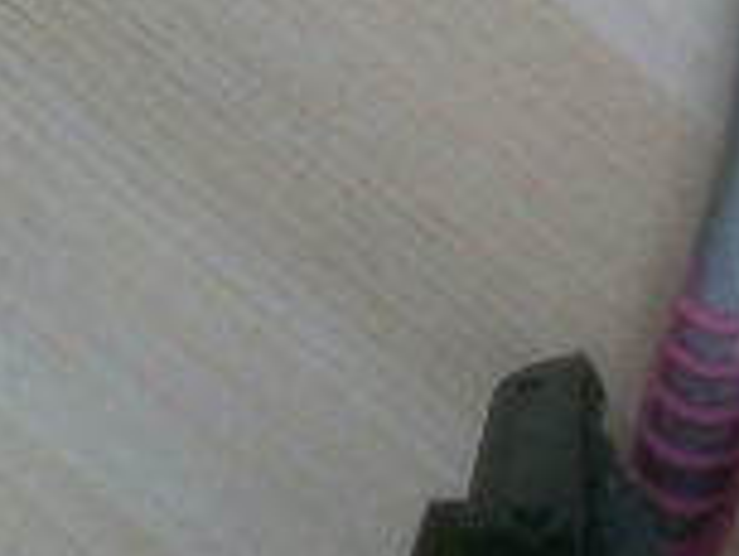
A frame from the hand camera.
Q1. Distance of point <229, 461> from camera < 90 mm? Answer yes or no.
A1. no

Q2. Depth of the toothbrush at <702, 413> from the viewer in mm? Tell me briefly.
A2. The depth is 89 mm.

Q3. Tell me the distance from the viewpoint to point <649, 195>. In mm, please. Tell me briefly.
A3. 114 mm or so.

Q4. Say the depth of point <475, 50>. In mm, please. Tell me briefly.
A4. Somewhere near 118 mm.

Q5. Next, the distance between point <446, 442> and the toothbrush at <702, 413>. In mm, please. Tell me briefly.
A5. They're about 39 mm apart.

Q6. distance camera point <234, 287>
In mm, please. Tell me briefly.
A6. Looks like 127 mm.

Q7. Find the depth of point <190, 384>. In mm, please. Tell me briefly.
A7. It's 130 mm away.

